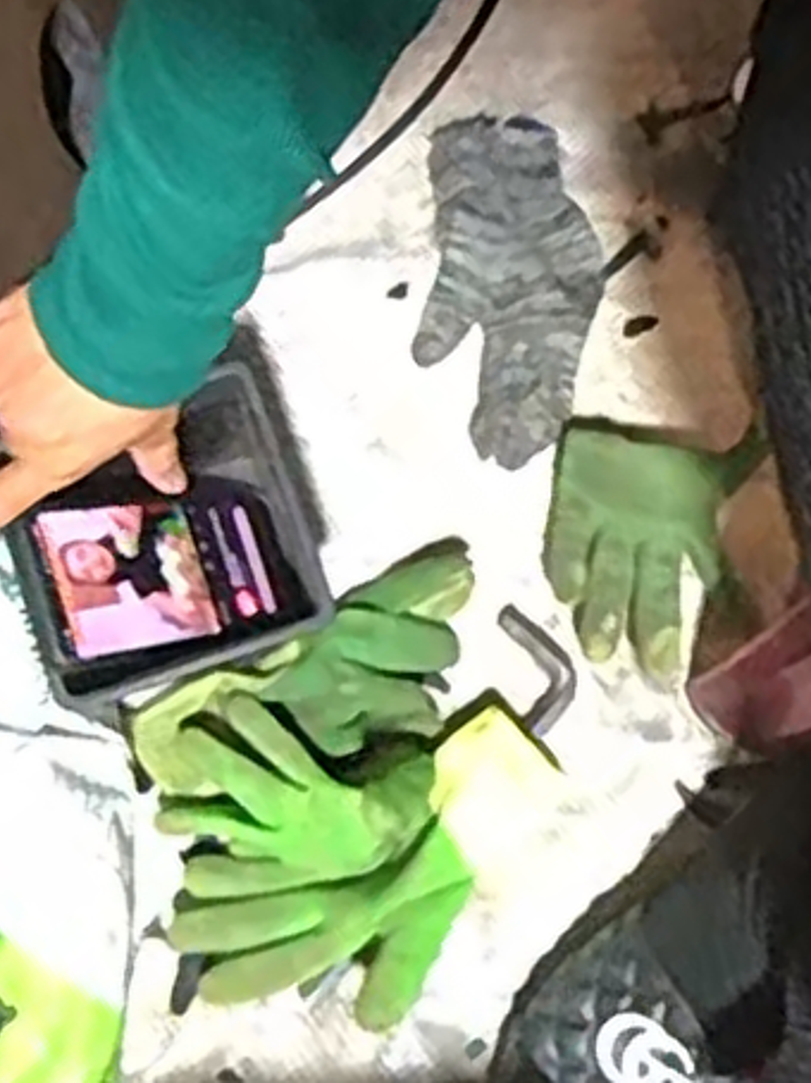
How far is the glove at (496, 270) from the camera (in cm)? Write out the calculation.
Edge pixels: (528, 116), (499, 466)
Physical size across the line of sight ~ 19.1 cm
Size in pixels = sqrt((528 - 499)**2 + (466 - 116)**2) = 351 px
Focal length ~ 1440 px
Depth = focal length * physical size / size in pixels = 1440 * 19.1 / 351 = 78.4 cm
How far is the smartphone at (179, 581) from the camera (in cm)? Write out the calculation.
Edge pixels: (16, 567), (270, 511)
Physical size across the line of sight ~ 12.3 cm
Size in pixels = sqrt((270 - 16)**2 + (567 - 511)**2) = 260 px
Depth = focal length * physical size / size in pixels = 1440 * 12.3 / 260 = 68.1 cm
